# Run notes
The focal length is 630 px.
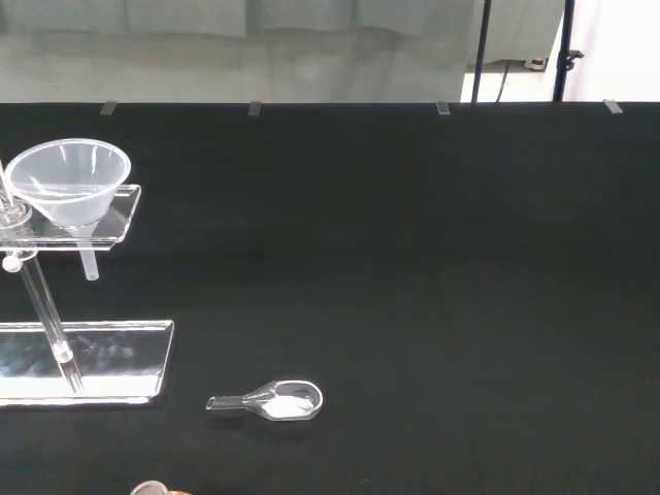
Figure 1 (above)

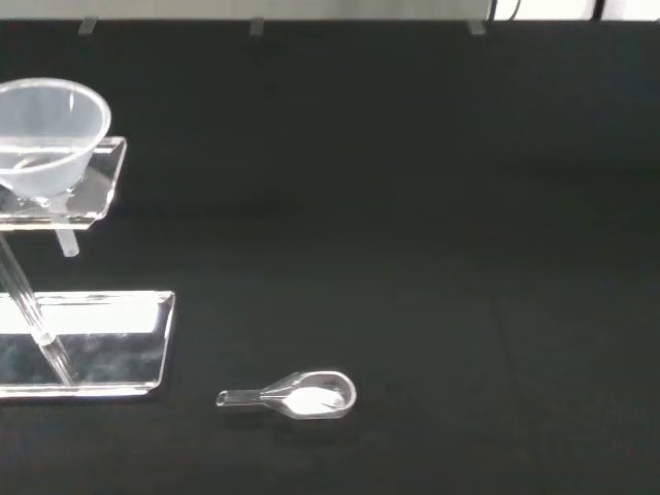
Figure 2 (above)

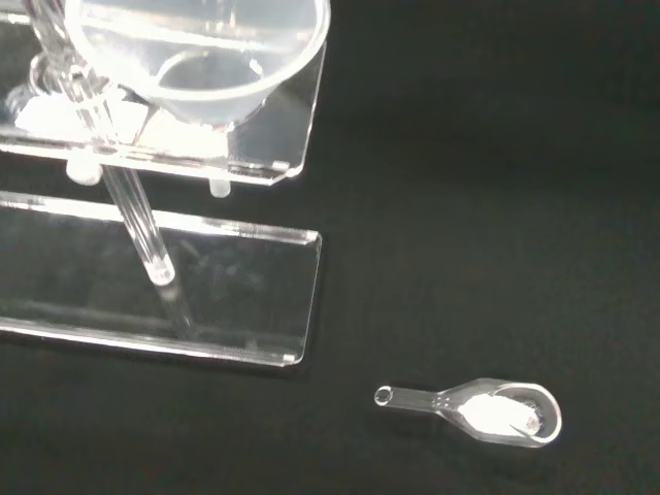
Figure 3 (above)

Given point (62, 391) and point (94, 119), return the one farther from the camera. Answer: point (62, 391)
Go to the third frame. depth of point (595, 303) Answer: 16.6in
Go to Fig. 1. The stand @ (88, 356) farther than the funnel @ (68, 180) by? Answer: 3.9in
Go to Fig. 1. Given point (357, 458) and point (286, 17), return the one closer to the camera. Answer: point (357, 458)
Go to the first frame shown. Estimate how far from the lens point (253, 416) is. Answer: 23.0in
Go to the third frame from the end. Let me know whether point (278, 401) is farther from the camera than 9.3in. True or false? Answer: true
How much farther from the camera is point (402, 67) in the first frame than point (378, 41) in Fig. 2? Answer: 22.0in
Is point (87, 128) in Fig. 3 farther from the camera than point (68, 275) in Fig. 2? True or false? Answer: false
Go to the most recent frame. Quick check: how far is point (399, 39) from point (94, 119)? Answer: 13.9in
